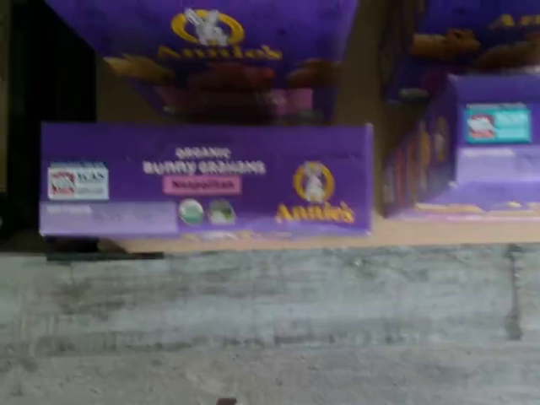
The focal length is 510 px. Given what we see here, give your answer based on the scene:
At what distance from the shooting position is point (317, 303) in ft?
1.538

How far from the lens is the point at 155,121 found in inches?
16.16

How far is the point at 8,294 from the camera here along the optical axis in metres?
0.492

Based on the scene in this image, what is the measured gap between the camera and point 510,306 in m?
0.456

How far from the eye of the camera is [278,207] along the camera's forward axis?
205 millimetres

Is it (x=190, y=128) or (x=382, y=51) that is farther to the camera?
(x=382, y=51)

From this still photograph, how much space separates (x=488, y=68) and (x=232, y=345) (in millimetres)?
313

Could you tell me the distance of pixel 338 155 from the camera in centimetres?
20.6

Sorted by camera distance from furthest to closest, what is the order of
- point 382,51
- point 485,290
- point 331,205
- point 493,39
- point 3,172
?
point 485,290
point 382,51
point 3,172
point 493,39
point 331,205

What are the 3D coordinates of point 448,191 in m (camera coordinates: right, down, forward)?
(0.074, -0.009, 0.222)

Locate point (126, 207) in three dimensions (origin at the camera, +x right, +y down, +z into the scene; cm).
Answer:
(-6.2, -0.2, 20.9)

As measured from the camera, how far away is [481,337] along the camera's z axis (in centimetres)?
45.5

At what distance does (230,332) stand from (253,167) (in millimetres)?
298

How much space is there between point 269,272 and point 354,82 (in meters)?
0.187

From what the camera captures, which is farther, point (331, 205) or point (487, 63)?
point (487, 63)

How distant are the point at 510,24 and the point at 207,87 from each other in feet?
0.593

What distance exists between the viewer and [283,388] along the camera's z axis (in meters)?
0.463

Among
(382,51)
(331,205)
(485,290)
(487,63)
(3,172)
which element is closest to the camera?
(331,205)

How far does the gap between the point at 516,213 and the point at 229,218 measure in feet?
0.623

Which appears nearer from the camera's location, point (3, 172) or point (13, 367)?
point (3, 172)

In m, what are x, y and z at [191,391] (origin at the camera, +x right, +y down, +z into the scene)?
(-0.078, 0.165, 0.469)

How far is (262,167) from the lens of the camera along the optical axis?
206 millimetres

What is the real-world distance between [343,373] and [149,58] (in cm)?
31.7
